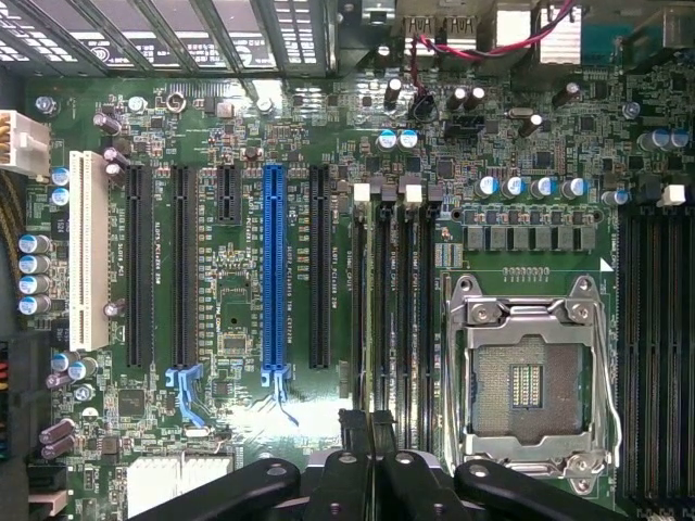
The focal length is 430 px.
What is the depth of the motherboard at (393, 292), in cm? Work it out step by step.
Real size ≈ 26.8 cm
Edge pixels: (33, 300), (615, 288)
Size in pixels = √((615 − 33)² + (300 − 288)²) = 582 px
Distance from the camera = focal length × real size ÷ size in pixels = 430 × 26.8 ÷ 582 = 19.8 cm
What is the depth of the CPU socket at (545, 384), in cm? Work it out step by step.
Real size ≈ 7.9 cm
Edge pixels: (443, 384), (610, 385)
Size in pixels = √((610 − 443)² + (385 − 384)²) = 167 px
Distance from the camera = focal length × real size ÷ size in pixels = 430 × 7.9 ÷ 167 = 20.3 cm
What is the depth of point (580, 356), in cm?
19.8
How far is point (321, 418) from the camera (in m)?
0.199
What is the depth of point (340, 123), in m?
0.199
